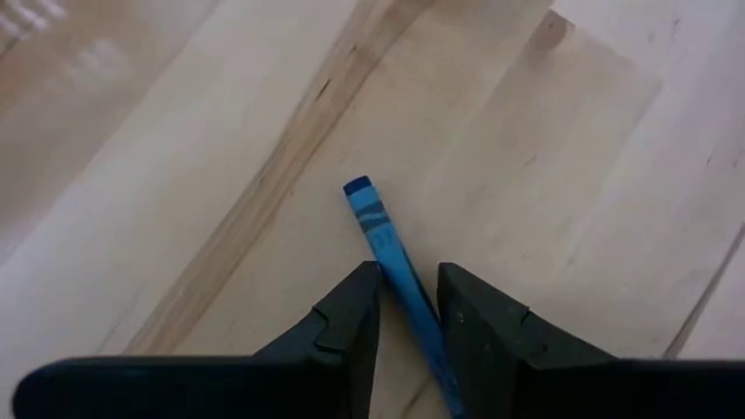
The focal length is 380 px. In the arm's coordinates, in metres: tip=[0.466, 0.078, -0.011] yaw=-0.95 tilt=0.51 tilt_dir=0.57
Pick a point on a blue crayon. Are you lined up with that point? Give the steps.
Blue crayon: at (384, 238)
Spot straight below the gripper: (410, 278)
Offset right in the picture ≈ -0.008 m
Offset up in the picture ≈ 0.011 m
Picture right, in the arm's axes = (cos(yaw), sin(yaw)) = (cos(-0.95), sin(-0.95)) = (0.582, -0.813)
Picture up, in the arm's axes = (-sin(yaw), cos(yaw)) = (0.813, 0.582)
Move = offset right × picture right + offset up × picture up = -0.008 × (0.582, -0.813) + 0.011 × (0.813, 0.582) = (0.004, 0.013) m
Goal = tip + move = (0.466, 0.078) + (0.004, 0.013) = (0.470, 0.091) m
Length of the move = √(0.004² + 0.013²) = 0.014 m
Lined up (within 0.02 m)? 0.014 < 0.02, so yes
